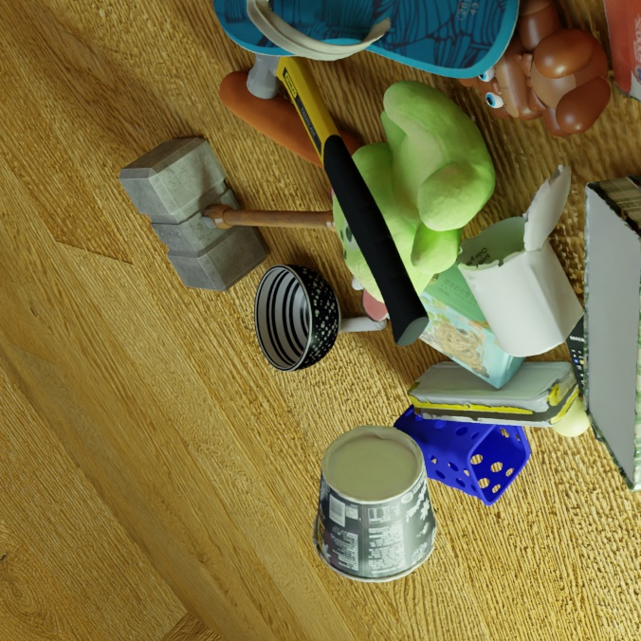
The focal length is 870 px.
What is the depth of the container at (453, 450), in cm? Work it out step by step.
Edge pixels: (399, 416), (519, 474)
Real span across the view ≈ 14.4 cm
Apparent span = √((519 - 399)² + (474 - 416)²) = 133 px
Depth = focal length × real span / apparent span = 870 × 14.4 / 133 = 94.2 cm
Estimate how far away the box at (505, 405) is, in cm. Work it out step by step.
Edge pixels: (407, 394), (576, 394)
Real span across the view ≈ 16.7 cm
Apparent span = 576 - 407 = 169 px
Depth = focal length × real span / apparent span = 870 × 16.7 / 169 = 86.0 cm
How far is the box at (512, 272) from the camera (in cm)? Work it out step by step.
Edge pixels: (543, 183), (556, 347)
Real span across the view ≈ 13.0 cm
Apparent span = √((556 - 543)² + (347 - 183)²) = 165 px
Depth = focal length × real span / apparent span = 870 × 13.0 / 165 = 68.5 cm
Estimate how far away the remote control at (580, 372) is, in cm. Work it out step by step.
Edge pixels: (579, 319), (598, 439)
Real span across the view ≈ 10.8 cm
Apparent span = √((598 - 579)² + (439 - 319)²) = 121 px
Depth = focal length × real span / apparent span = 870 × 10.8 / 121 = 77.7 cm
